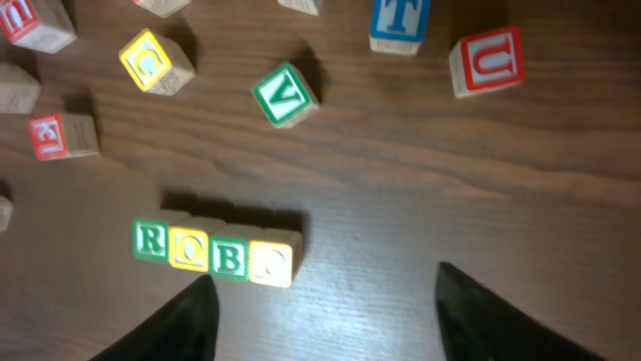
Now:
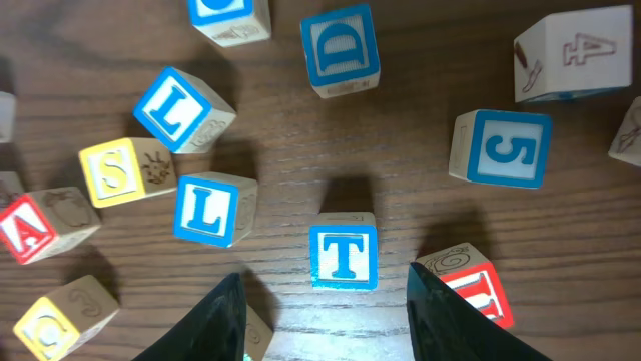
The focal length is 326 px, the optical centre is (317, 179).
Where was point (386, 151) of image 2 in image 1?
out of view
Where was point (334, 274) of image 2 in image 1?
[389, 27]
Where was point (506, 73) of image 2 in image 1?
out of view
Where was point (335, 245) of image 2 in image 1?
[395, 2]
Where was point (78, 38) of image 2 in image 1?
out of view
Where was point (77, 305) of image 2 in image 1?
[169, 49]
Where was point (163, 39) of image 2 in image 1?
out of view
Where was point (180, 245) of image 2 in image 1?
[256, 22]
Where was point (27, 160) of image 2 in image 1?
out of view
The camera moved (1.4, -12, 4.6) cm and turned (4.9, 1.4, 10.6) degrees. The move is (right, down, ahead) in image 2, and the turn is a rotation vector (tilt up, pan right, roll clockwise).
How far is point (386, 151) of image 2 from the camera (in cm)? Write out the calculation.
In image 1: out of view, so can't triangulate
Depth by eye ~ 16.9 cm
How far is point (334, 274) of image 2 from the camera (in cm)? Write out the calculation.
In image 1: (389, 27)
Lens distortion: small
Corrected for the turn = (389, 27) rotated by (-4.9, -1.4, -10.6) degrees = (353, 51)
Shift in y = 51 - 274 = -223 px
Pixels from centre = 51 - 179 = -128 px
Depth = (focal length * move down - pixels from centre * move ahead) / shift = (326 * (-12) - (-128) * 4.6) / (-223) = (-3912 - (-588.8)) / (-223) = -3323.2 / (-223) = 14.9 cm
